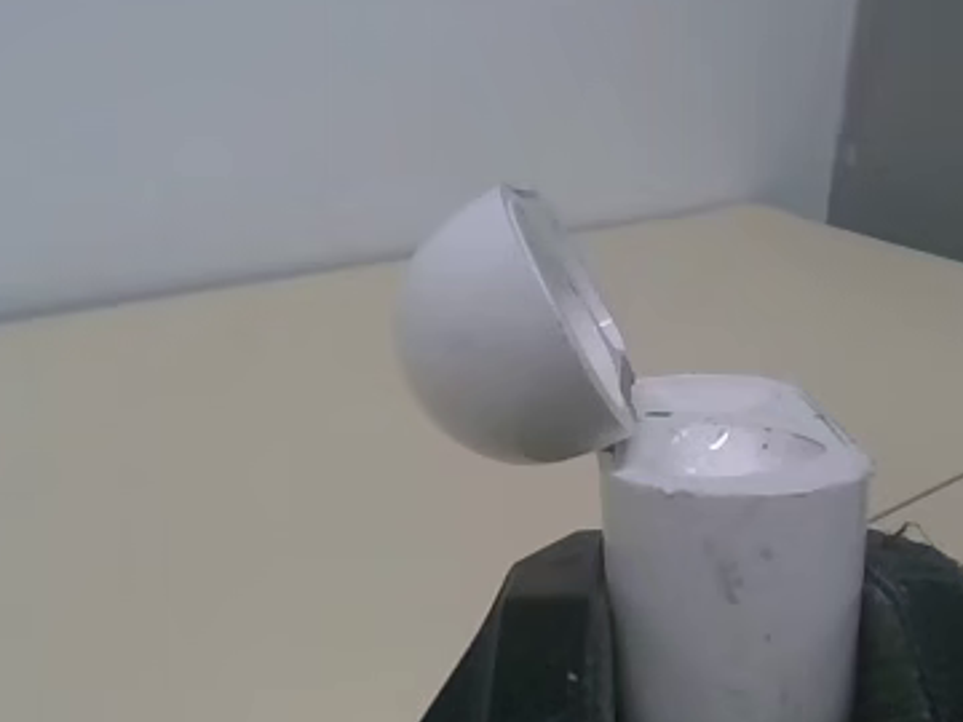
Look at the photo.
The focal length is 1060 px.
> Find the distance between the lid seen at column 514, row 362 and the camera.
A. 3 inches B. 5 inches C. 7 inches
A
